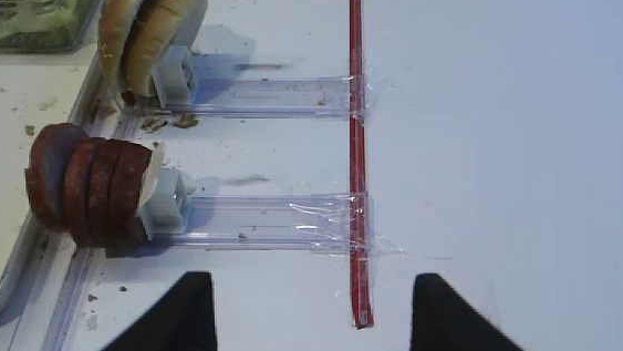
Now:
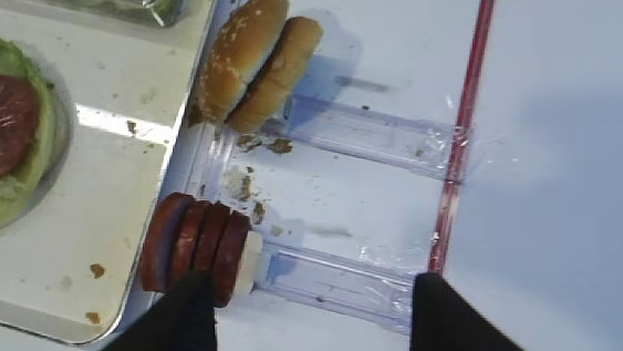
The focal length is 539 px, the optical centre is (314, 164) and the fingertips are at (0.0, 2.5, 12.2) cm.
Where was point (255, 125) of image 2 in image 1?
[152, 59]
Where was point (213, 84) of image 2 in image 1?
[106, 15]
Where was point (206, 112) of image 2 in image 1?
[102, 54]
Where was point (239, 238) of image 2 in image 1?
[141, 156]
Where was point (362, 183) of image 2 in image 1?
[271, 135]
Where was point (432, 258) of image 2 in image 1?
[352, 182]
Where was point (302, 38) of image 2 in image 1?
out of view
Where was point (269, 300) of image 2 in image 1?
[188, 254]
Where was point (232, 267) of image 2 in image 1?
[135, 180]
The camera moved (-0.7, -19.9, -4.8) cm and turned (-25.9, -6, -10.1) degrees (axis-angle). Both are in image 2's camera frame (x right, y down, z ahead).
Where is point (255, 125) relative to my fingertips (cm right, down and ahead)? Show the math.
Match in image 1: (152, 59)
Lens distortion: small
Corrected for the turn = (152, 59) rotated by (25.9, 6, 10.1) degrees = (232, -263)
Parallax in y = -263 - 125 = -388 px
Pixels from centre = -263 - 164 = -427 px
Depth = (focal length × move down - pixels from centre × move ahead) / parallax = (539 × (-19.9) - (-427) × (-4.8)) / (-388) = (-10726.1 - 2049.6) / (-388) = -12775.7 / (-388) = 32.9 cm
Right of the camera = (x - centre x) × depth / focal length = (255 - 314) × 32.9 / 539 = -3.6 cm
Down from the camera = (y - centre y) × depth / focal length = (125 - 164) × 32.9 / 539 = -2.4 cm
Offset = (right, down, depth) - fingertips = (-3.6, -2.4, 32.9) - (0.0, 2.5, 12.2) = (-3.6, -4.9, 20.7) cm
Between the fingers? no
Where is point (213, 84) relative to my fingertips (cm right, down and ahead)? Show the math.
Match in image 1: (106, 15)
Lens distortion: small
Corrected for the turn = (106, 15) rotated by (25.9, 6, 10.1) degrees = (180, -339)
Parallax in y = -339 - 84 = -423 px
Pixels from centre = -339 - 164 = -503 px
Depth = (focal length × move down - pixels from centre × move ahead) / parallax = (539 × (-19.9) - (-503) × (-4.8)) / (-423) = (-10726.1 - 2414.4) / (-423) = -13140.5 / (-423) = 31.1 cm
Right of the camera = (x - centre x) × depth / focal length = (213 - 314) × 31.1 / 539 = -5.8 cm
Down from the camera = (y - centre y) × depth / focal length = (84 - 164) × 31.1 / 539 = -4.6 cm
Offset = (right, down, depth) - fingertips = (-5.8, -4.6, 31.1) - (0.0, 2.5, 12.2) = (-5.8, -7.1, 18.9) cm
Between the fingers? no
